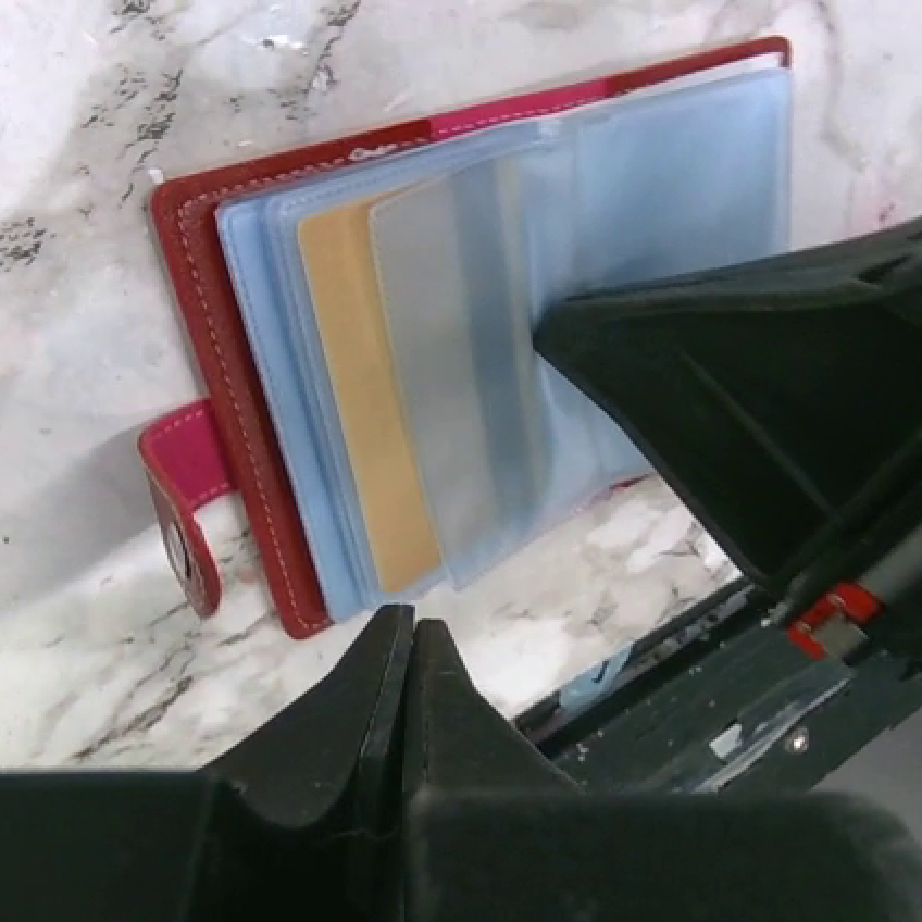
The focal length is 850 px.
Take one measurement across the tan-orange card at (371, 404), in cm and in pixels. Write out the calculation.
Actual span ≈ 8.5 cm
Edges: (342, 206), (398, 589)
Span in pixels = √((398 − 342)² + (589 − 206)²) = 387 px
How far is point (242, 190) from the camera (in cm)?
15.5
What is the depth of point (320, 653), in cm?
21.3
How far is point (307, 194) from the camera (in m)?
0.16
